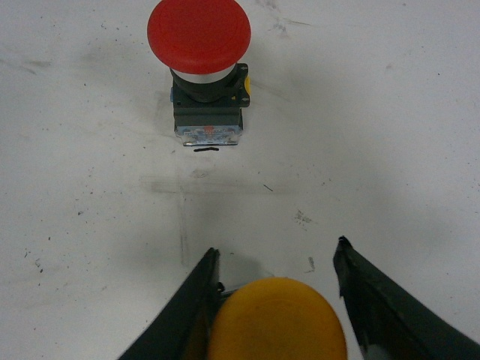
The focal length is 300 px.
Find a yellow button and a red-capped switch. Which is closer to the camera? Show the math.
Yellow button: at (275, 319), depth ≈ 7.5 cm
Red-capped switch: at (199, 37), depth ≈ 10.7 cm
Compare the depths: 7.5 < 10.7
Closer: yellow button
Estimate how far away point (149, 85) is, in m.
0.185
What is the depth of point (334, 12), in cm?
21.2
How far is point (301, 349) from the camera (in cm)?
7.2
